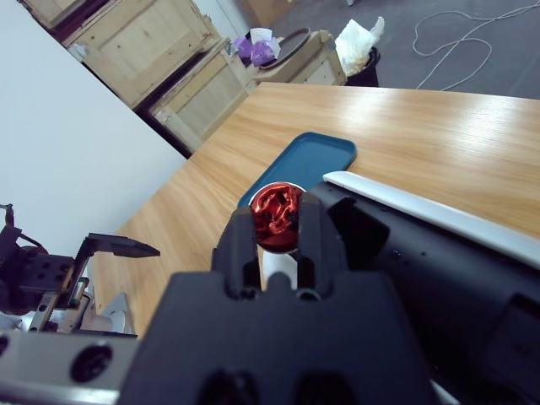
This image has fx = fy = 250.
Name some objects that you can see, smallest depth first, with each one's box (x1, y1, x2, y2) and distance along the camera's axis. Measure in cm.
- blue tray: [238, 132, 357, 208]; 52.2 cm
- wooden crate: [63, 0, 219, 108]; 80.7 cm
- wooden crate: [149, 40, 256, 152]; 101.1 cm
- purple object: [251, 40, 276, 67]; 121.9 cm
- white plastic bag: [335, 17, 385, 77]; 153.4 cm
- black trash bin: [345, 47, 381, 87]; 154.5 cm
- purple object: [234, 37, 252, 59]; 154.9 cm

